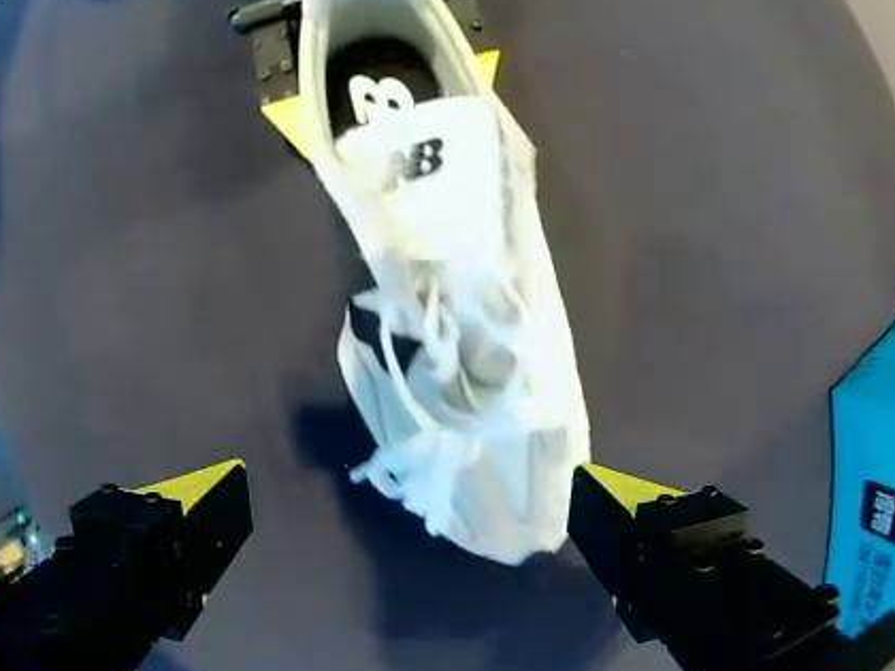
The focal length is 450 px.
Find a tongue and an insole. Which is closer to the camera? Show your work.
Tongue: pixel (431, 160), depth ≈ 13.3 cm
Insole: pixel (373, 71), depth ≈ 20.2 cm
Depths: 13.3 < 20.2
Closer to the camera: tongue
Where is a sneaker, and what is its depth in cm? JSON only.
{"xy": [454, 348], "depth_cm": 15.3}
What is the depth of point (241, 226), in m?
0.242
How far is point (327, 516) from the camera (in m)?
0.242
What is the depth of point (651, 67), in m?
0.242
